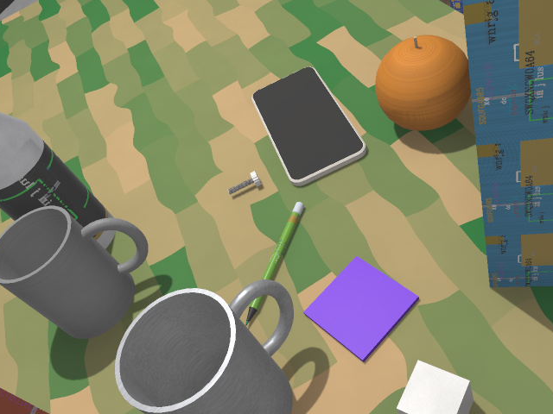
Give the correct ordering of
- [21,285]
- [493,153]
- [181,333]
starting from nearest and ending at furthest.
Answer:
[493,153]
[181,333]
[21,285]

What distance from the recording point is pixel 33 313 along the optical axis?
1.704ft

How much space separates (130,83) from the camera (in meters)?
0.73

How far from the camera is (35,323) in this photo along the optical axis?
510mm

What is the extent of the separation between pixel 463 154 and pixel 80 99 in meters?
0.52

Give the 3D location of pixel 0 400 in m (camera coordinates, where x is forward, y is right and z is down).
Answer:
(0.215, -0.106, 0.074)

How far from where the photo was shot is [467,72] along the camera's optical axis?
1.470ft

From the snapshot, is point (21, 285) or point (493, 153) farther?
point (21, 285)

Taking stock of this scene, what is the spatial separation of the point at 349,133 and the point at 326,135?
0.02 meters

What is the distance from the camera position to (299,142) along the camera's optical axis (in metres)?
0.53

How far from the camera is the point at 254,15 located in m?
0.73

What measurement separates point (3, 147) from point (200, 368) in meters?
0.23

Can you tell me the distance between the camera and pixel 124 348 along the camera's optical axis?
0.33m

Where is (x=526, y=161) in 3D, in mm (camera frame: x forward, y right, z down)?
(278, 130, -24)

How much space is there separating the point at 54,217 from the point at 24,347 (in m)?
0.13

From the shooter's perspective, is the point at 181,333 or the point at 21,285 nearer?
the point at 181,333

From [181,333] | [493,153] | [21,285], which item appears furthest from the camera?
[21,285]

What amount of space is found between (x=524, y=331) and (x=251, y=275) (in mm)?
215

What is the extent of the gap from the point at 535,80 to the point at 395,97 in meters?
0.22

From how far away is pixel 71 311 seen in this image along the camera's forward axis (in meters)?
0.45

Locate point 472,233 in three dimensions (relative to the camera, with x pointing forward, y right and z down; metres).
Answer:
(0.412, 0.150, 0.020)

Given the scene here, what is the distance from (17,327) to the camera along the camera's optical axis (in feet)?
1.69
